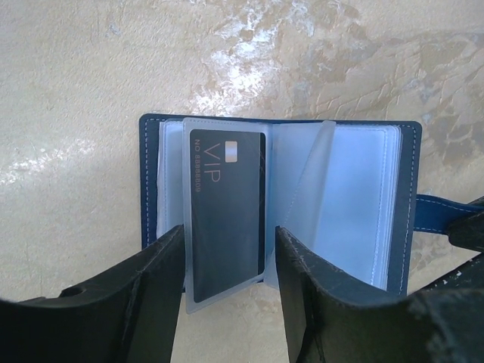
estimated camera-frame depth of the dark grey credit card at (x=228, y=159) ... 6.2 in
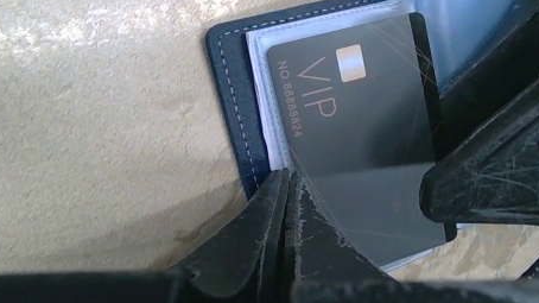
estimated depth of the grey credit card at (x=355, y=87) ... 6.0 in
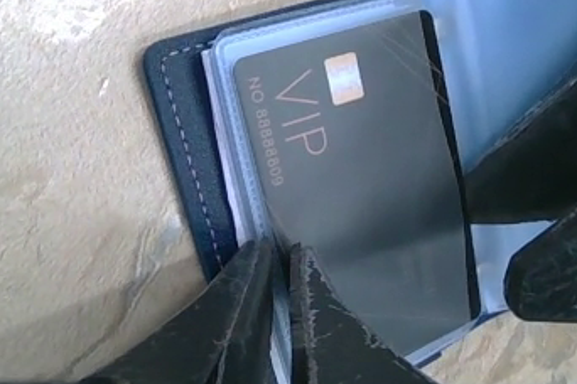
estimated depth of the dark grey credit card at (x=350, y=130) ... 6.1 in
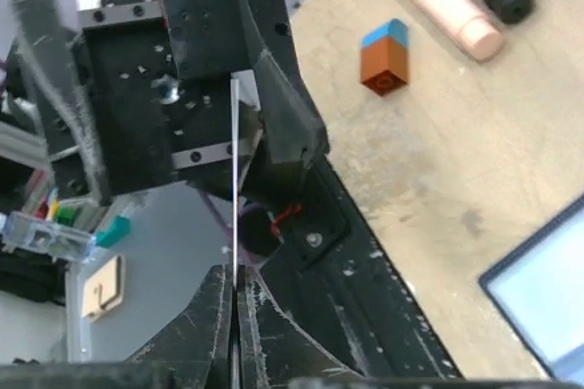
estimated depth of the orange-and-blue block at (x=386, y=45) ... 18.4 in
